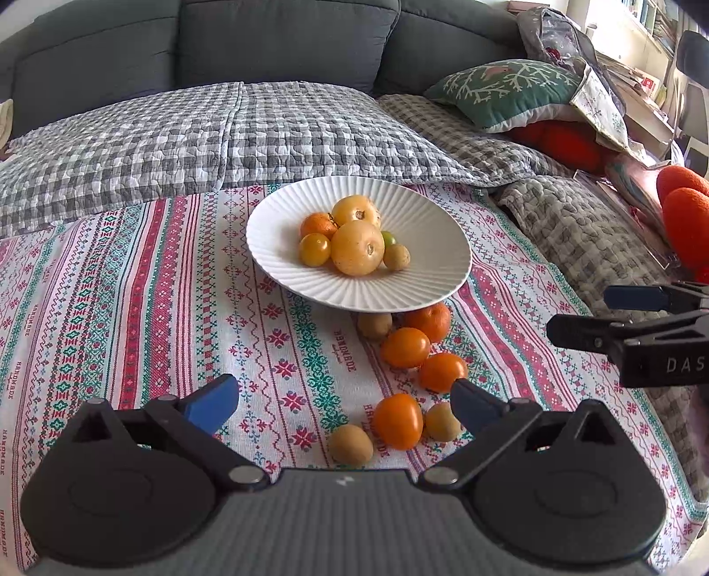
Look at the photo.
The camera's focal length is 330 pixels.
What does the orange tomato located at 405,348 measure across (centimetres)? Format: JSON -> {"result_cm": 3.3}
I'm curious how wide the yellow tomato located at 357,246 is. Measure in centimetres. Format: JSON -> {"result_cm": 4.8}
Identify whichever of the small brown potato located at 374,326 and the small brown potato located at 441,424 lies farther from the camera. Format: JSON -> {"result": "small brown potato located at 374,326"}
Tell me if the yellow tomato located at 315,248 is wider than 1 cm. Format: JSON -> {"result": true}
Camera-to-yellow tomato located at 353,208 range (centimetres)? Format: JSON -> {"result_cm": 32.0}
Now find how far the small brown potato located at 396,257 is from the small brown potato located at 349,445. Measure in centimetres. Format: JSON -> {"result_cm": 17.6}
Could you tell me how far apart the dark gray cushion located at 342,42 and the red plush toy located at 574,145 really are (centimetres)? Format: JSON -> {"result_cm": 62.6}
